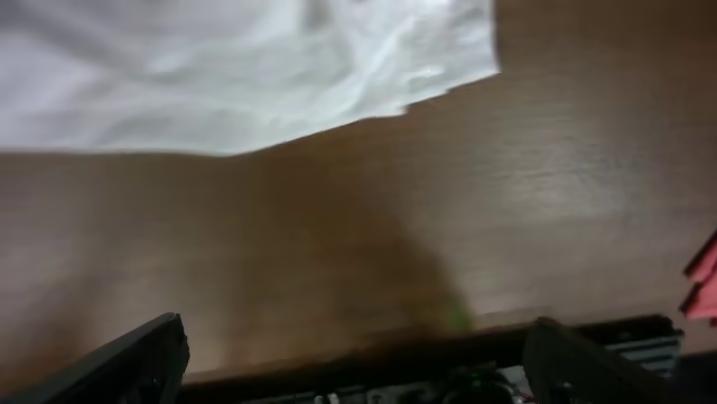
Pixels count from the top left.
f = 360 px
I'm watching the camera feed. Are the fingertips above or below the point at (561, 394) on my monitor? above
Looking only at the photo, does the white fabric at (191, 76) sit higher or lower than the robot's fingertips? higher
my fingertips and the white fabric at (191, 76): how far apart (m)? 0.192 meters
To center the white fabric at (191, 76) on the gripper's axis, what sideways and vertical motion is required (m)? 0.100 meters to the left, 0.049 meters up
